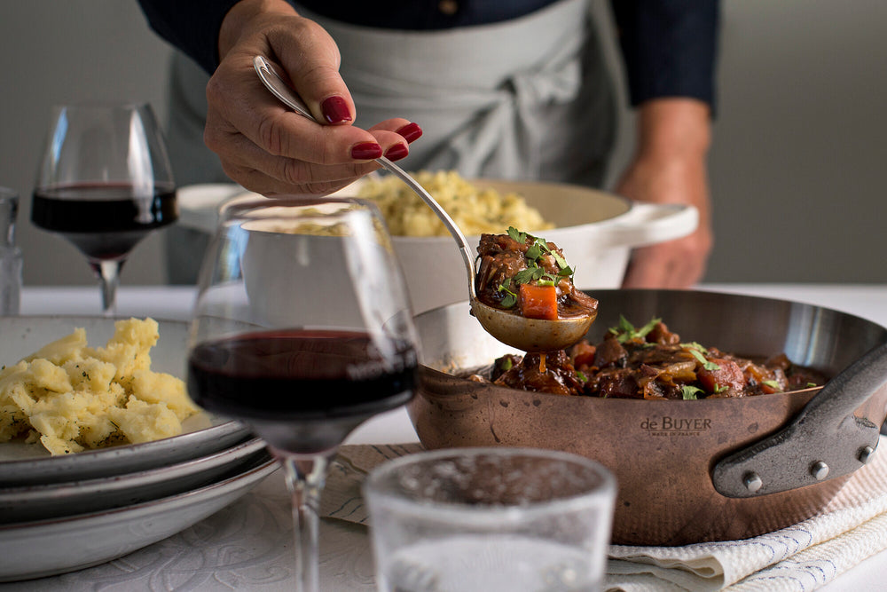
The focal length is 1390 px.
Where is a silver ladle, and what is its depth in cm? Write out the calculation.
Pixel: (482, 311)
Endpoints: (255, 56), (559, 349)
Span in pixels = sqrt((559 - 255)^2 + (349 - 56)^2) = 422 px
Real span: about 23.4 cm
Distance from the camera = focal length * real span / span in pixels = 1390 * 23.4 / 422 = 77.1 cm
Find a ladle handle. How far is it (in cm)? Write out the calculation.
Pixel: (388, 164)
Endpoints: (253, 58), (473, 255)
Span in pixels = sqrt((473 - 253)^2 + (255 - 58)^2) = 295 px
Real span: about 16.9 cm
Distance from the camera = focal length * real span / span in pixels = 1390 * 16.9 / 295 = 79.6 cm
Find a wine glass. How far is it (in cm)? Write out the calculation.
Pixel: (104, 185)
Endpoints: (102, 103), (105, 314)
Span in pixels = sqrt((105 - 102)^2 + (314 - 103)^2) = 211 px
Real span: about 14.3 cm
Distance from the camera = focal length * real span / span in pixels = 1390 * 14.3 / 211 = 94.2 cm
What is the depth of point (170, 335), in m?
0.83
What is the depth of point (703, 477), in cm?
67.8
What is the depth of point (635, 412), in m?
0.67
